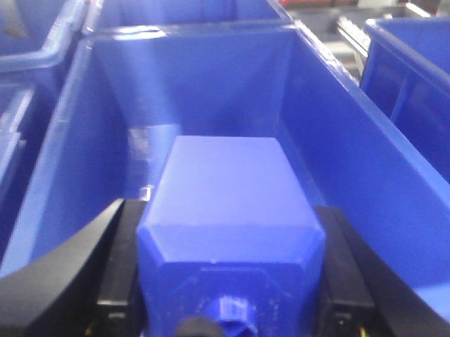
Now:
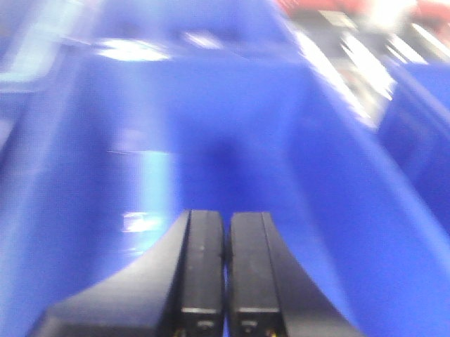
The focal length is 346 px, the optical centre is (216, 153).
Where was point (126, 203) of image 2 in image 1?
[142, 166]
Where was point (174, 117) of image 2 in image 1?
[178, 90]
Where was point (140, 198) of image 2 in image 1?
[154, 161]
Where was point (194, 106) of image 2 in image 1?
[195, 78]
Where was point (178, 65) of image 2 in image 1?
[178, 41]
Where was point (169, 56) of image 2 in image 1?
[169, 33]
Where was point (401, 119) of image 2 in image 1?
[381, 70]
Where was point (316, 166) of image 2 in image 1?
[307, 118]
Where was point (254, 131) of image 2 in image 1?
[252, 98]
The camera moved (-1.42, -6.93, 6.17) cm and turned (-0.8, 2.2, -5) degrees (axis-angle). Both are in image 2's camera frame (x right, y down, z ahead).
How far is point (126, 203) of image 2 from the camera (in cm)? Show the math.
Same point in image 1: (142, 166)
Lens distortion: small
With the camera's turn undone = (142, 166) rotated by (0.8, -2.2, 5) degrees = (127, 154)
Disparity in y = 154 - 203 = -49 px
Pixels from centre = 154 - 153 = 1 px
Depth = (focal length × move down - pixels from centre × move ahead) / disparity = (346 × (-6.93) - 1 × 6.17) / (-49) = (-2397.78 - 6.17) / (-49) = -2403.95 / (-49) = 49.1 cm
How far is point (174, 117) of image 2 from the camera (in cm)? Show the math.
Same point in image 1: (178, 90)
Lens distortion: small
With the camera's turn undone = (178, 90) rotated by (0.8, -2.2, 5) degrees = (170, 81)
Disparity in y = 81 - 117 = -36 px
Pixels from centre = 81 - 153 = -72 px
Depth = (focal length × move down - pixels from centre × move ahead) / disparity = (346 × (-6.93) - (-72) × 6.17) / (-36) = (-2397.78 - (-444.24)) / (-36) = -1953.54 / (-36) = 54.3 cm
